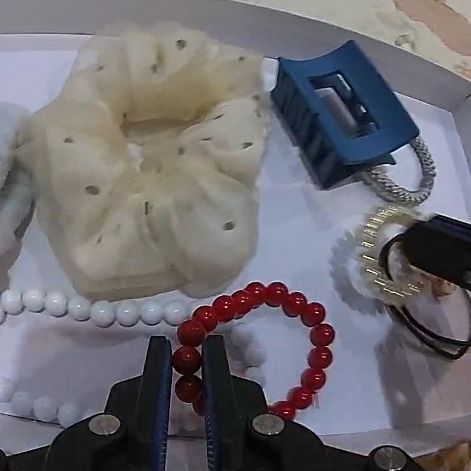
If an object at the centre and the cream scrunchie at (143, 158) were listed from left to right, would the cream scrunchie be listed after or before the centre object?
Answer:
before
To move the cream scrunchie toward the middle of the image, do I slide it left or right?
Answer:
right
